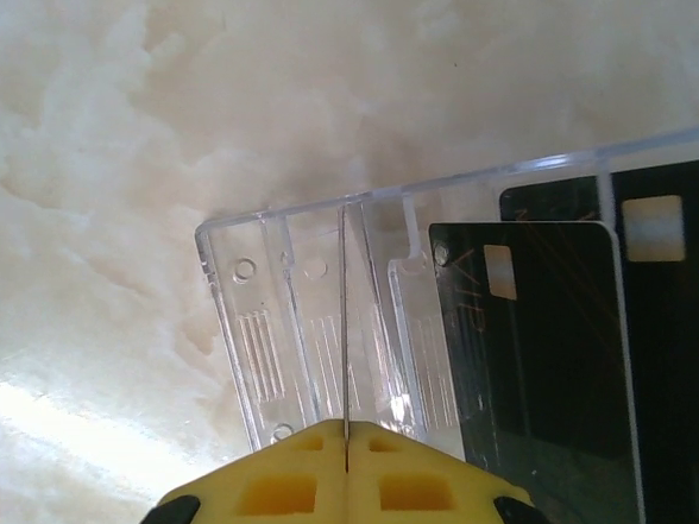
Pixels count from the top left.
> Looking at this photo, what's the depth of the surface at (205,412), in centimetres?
About 16.6 centimetres from the camera.
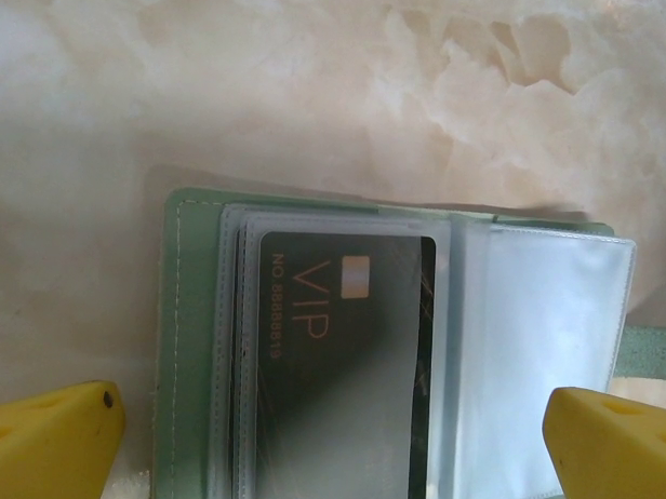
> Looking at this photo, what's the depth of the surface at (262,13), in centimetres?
About 11.0 centimetres from the camera.
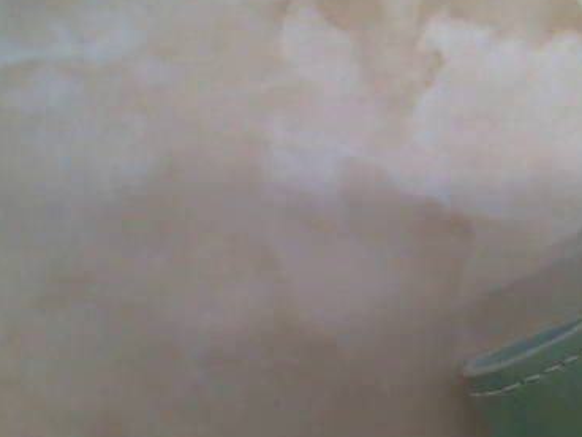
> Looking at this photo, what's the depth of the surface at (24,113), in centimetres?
About 10.1 centimetres from the camera.
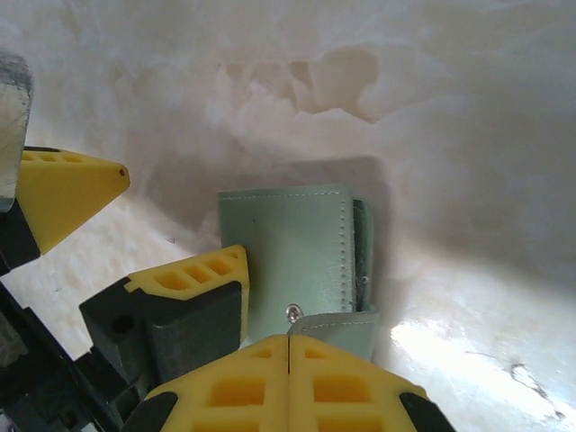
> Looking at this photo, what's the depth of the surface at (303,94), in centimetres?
About 15.2 centimetres from the camera.
